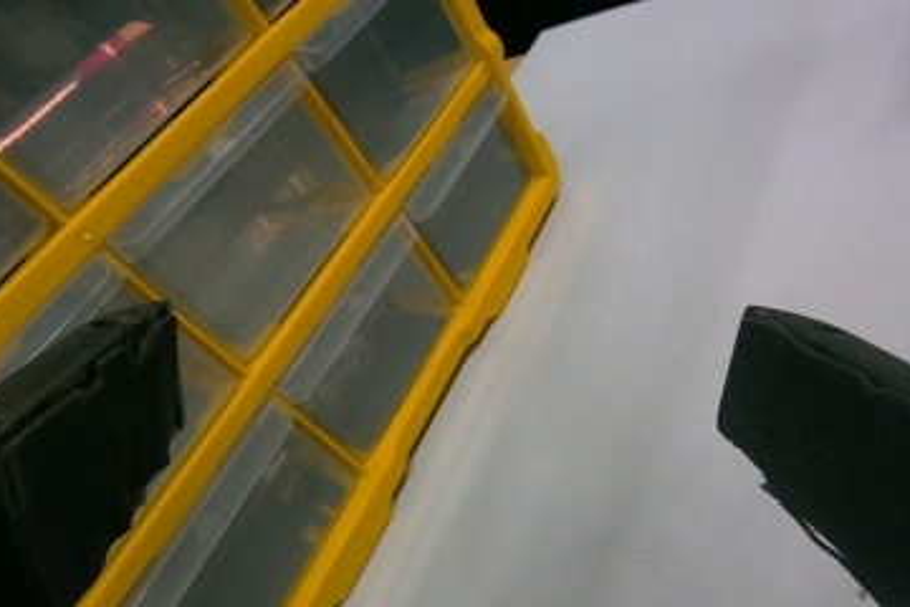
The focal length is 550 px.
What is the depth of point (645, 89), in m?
0.441
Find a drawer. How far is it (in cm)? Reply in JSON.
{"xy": [360, 360], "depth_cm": 29.4}
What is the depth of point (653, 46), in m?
0.475
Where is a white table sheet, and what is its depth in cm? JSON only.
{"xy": [731, 115], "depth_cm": 36.8}
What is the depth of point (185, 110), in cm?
21.9
